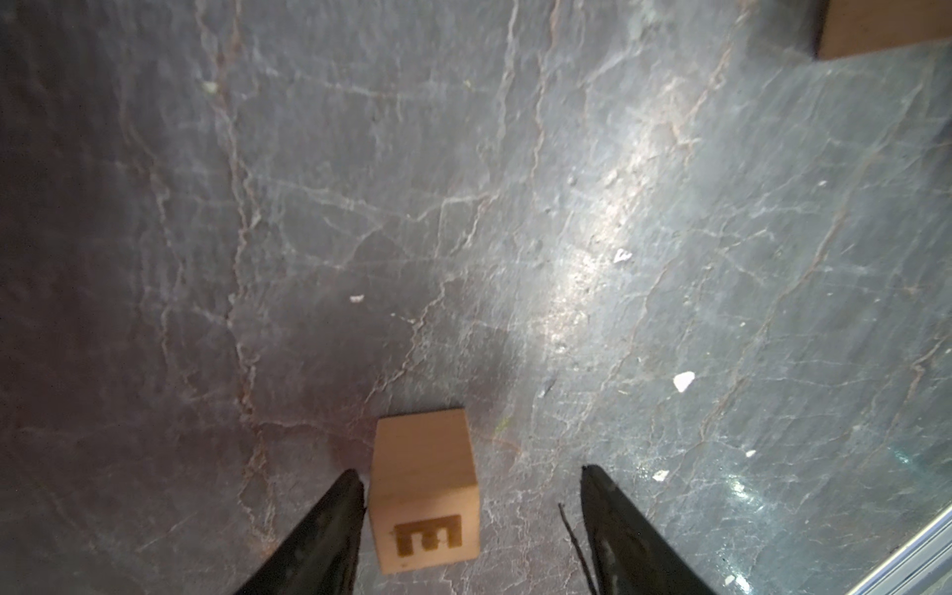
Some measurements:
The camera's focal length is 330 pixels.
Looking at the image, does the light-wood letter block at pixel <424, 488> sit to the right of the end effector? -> No
